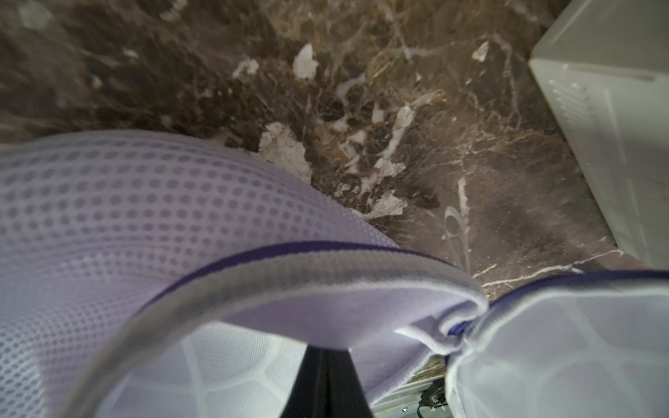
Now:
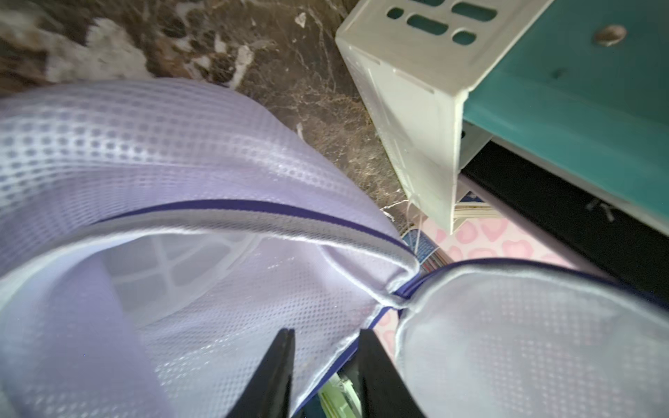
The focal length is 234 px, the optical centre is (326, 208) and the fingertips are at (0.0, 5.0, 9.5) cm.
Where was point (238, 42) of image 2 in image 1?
[397, 105]
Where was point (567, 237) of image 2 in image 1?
out of view
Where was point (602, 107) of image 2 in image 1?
out of view
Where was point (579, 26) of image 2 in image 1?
out of view
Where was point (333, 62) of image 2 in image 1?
[520, 92]
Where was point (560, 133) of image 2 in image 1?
out of view
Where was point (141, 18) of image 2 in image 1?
[304, 111]
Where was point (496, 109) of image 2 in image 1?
out of view
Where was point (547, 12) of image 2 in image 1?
out of view
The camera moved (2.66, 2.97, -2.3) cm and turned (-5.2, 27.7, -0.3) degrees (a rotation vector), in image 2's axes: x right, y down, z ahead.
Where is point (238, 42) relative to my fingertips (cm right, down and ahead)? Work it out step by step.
In image 1: (397, 105)
Lens distortion: small
Corrected for the turn = (397, 105) rotated by (5.2, -27.7, 0.3) degrees = (282, 82)
Parallax in x = 282 − 238 = 44 px
Pixels from centre = 282 − 326 = -44 px
Depth = (focal length × move right − pixels from centre × move ahead) ÷ parallax = (234 × 2.66 − (-44) × (-2.3)) ÷ 44 = (622.44 − 101.2) ÷ 44 = 521.24 ÷ 44 = 11.8 cm
Right of the camera ≈ -4.5 cm
Down from the camera ≈ -7.9 cm
From the fingertips = (right, down, depth) − fingertips = (-4.5, -7.9, 11.8) − (0.0, 5.0, 9.5) = (-4.5, -12.9, 2.3) cm
Between the fingers? no
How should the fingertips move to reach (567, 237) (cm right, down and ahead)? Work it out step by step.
In image 1: out of view, so can't triangulate
Depth by eye ≈ 14.4 cm
Right of the camera = (x − centre x) × depth ÷ focal length = (567 − 326) × 14.4 ÷ 234 = 14.8 cm
Down from the camera = (y − centre y) × depth ÷ focal length = (237 − 208) × 14.4 ÷ 234 = 1.8 cm
From the fingertips = (right, down, depth) − fingertips = (14.8, 1.8, 14.4) − (0.0, 5.0, 9.5) = (14.8, -3.2, 4.9) cm
Between the fingers? no
